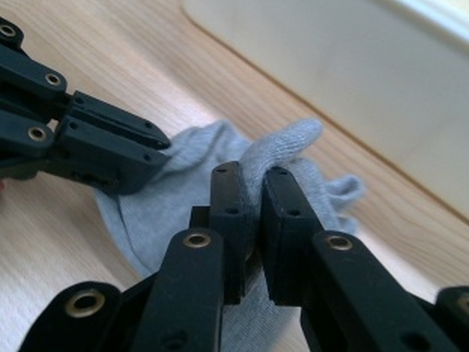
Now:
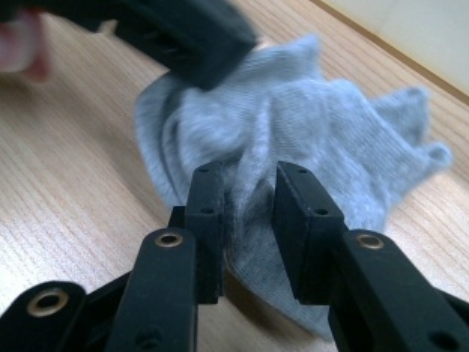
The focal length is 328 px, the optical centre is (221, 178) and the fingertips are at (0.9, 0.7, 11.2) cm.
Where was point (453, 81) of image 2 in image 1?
[373, 146]
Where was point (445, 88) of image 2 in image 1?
[368, 150]
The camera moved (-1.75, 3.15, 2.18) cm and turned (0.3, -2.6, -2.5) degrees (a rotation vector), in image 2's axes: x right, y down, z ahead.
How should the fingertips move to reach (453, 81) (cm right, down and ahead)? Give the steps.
Same point in image 1: (373, 146)
Lens distortion: small
Without the rotation = (373, 146) rotated by (-0.3, 2.6, 2.5) degrees = (393, 154)
Disparity in y = 154 - 81 = 73 px
Pixels from centre = 154 - 178 = -24 px
Depth = (focal length * move down - pixels from centre * move ahead) / disparity = (328 * 3.15 - (-24) * 2.18) / 73 = (1033.2 - (-52.32)) / 73 = 1085.52 / 73 = 14.9 cm
Right of the camera = (x - centre x) * depth / focal length = (453 - 221) * 14.9 / 328 = 10.5 cm
Down from the camera = (y - centre y) * depth / focal length = (81 - 178) * 14.9 / 328 = -4.4 cm
Offset = (right, down, depth) - fingertips = (10.5, -4.4, 14.9) - (0.9, 0.7, 11.2) = (9.6, -5.1, 3.7) cm
Between the fingers? no
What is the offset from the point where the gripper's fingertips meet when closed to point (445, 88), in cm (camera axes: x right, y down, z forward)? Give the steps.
Same point in image 1: (368, 150)
Lens distortion: small
Without the rotation = (368, 150) rotated by (-0.3, 2.6, 2.5) degrees = (387, 158)
Disparity in y = 158 - 88 = 70 px
Pixels from centre = 158 - 178 = -20 px
Depth = (focal length * move down - pixels from centre * move ahead) / disparity = (328 * 3.15 - (-20) * 2.18) / 70 = (1033.2 - (-43.6)) / 70 = 1076.8 / 70 = 15.4 cm
Right of the camera ≈ 10.7 cm
Down from the camera ≈ -4.3 cm
Offset = (right, down, depth) - fingertips = (10.7, -4.3, 15.4) - (0.9, 0.7, 11.2) = (9.8, -5.0, 4.2) cm
Between the fingers? no
